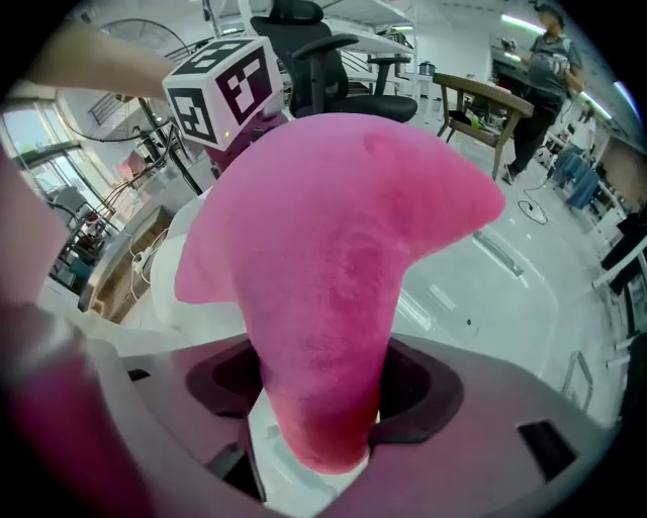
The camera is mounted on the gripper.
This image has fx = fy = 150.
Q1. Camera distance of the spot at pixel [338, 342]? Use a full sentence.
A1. Seen from the camera, the spot at pixel [338, 342] lies at a depth of 5.8 cm.

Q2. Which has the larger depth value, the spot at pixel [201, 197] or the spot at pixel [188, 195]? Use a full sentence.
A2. Of the spot at pixel [201, 197] and the spot at pixel [188, 195], the more remote from the camera is the spot at pixel [188, 195].

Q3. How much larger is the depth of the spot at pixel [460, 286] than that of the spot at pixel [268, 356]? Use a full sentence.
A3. How much farther the spot at pixel [460, 286] is than the spot at pixel [268, 356] from the camera: 32.2 cm.

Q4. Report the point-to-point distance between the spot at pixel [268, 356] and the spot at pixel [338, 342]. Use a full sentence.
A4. The direct distance between the spot at pixel [268, 356] and the spot at pixel [338, 342] works out to 3.4 cm.

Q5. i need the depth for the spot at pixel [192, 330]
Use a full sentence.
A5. Judging by eye, the spot at pixel [192, 330] is 35.1 cm from the camera.

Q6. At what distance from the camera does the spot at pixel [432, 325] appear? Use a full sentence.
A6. The z-distance from the camera to the spot at pixel [432, 325] is 40.9 cm.

